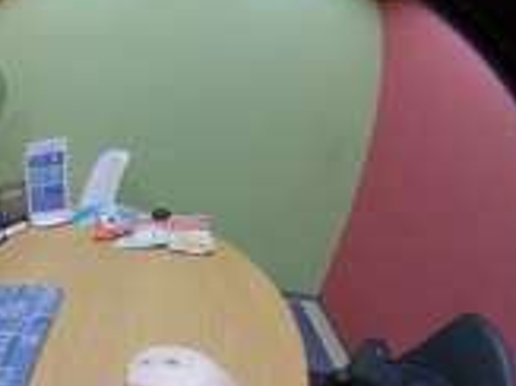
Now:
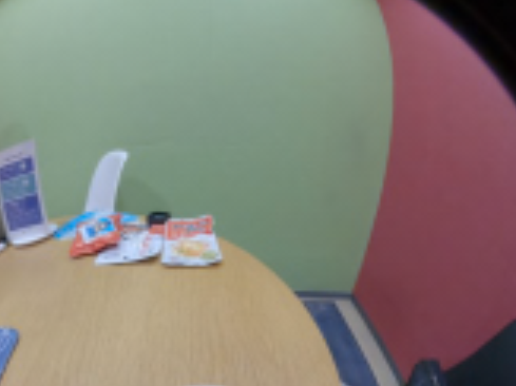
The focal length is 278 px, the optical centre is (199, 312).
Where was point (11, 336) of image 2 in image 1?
[56, 292]
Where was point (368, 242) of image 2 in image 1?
[336, 249]
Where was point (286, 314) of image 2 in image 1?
[262, 290]
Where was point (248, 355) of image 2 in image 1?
[237, 312]
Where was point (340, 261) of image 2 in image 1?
[308, 265]
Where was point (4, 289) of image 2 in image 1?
[38, 259]
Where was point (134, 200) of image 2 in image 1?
[125, 197]
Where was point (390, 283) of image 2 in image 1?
[354, 287]
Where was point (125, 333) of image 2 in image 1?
[150, 293]
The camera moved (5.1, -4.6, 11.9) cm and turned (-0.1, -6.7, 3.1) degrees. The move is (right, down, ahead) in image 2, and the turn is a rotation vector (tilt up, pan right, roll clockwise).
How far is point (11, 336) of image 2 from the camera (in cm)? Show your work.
In image 1: (56, 292)
Lens distortion: too large to triangulate
Depth ≈ 25.6 cm
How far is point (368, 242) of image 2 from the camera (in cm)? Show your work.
In image 1: (336, 249)
Lens distortion: too large to triangulate
Depth ≈ 133.0 cm
